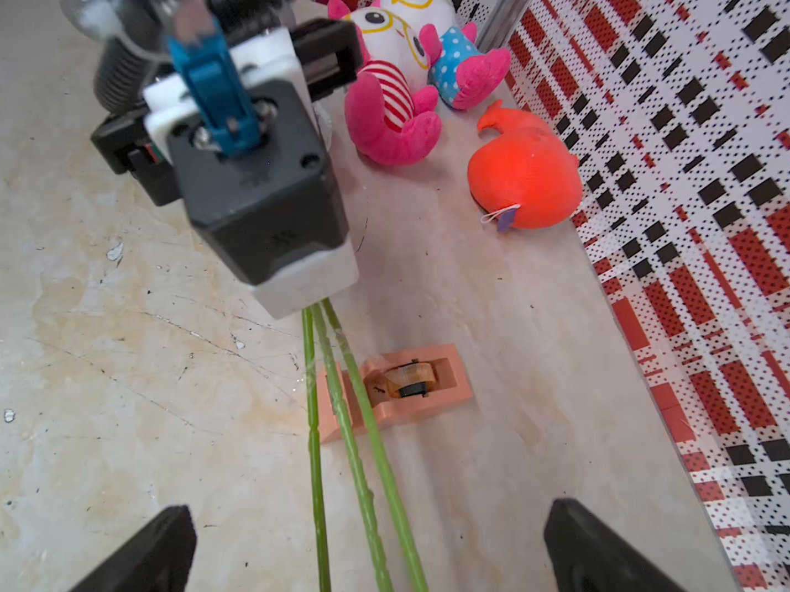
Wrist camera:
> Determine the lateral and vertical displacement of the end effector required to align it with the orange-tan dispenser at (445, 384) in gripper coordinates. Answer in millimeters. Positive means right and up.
(62, -84)
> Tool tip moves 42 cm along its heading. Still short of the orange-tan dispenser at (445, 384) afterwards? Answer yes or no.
No.
